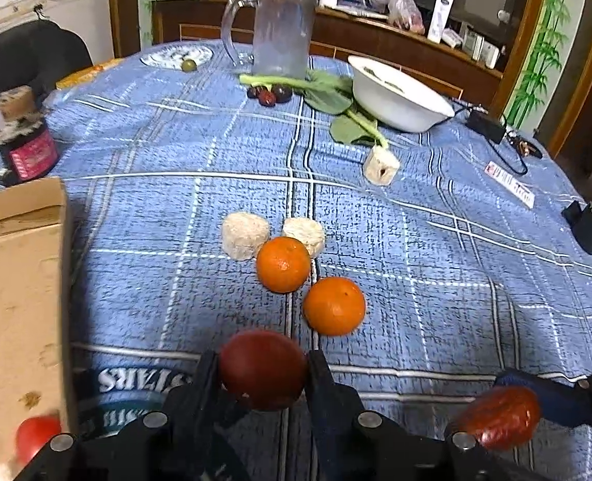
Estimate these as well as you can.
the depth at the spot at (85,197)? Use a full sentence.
From the lens, the spot at (85,197) is about 0.213 m away.

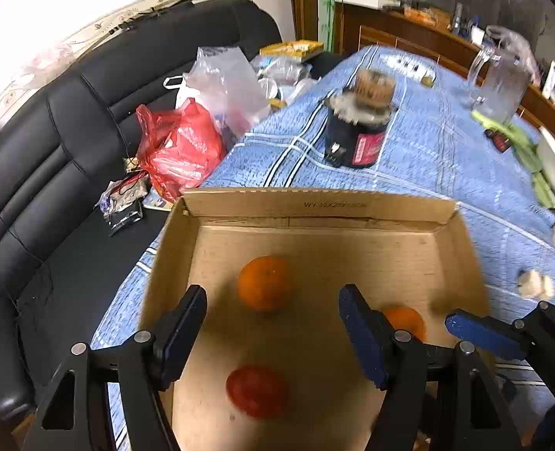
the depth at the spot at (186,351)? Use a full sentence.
From the lens, the spot at (186,351) is about 0.079 m away.

